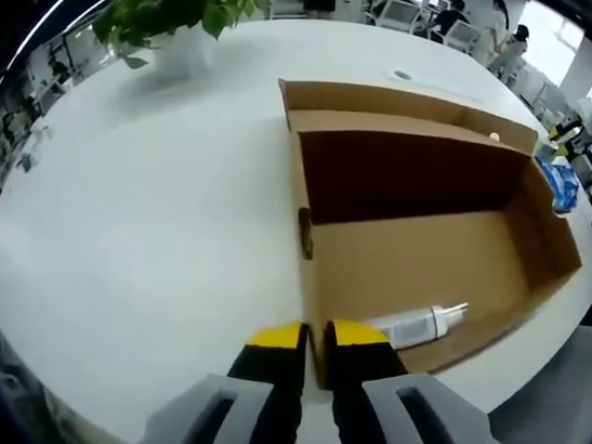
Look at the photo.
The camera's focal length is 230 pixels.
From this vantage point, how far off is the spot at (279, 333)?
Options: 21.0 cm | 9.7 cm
9.7 cm

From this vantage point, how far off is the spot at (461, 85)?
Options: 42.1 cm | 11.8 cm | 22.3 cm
42.1 cm

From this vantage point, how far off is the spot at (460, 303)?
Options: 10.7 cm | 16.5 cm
16.5 cm

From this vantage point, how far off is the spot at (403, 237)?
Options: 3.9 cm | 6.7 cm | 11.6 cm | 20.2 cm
20.2 cm

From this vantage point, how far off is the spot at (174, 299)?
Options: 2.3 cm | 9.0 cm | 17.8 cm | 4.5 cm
17.8 cm

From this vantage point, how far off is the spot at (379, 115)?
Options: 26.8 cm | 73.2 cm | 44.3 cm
26.8 cm

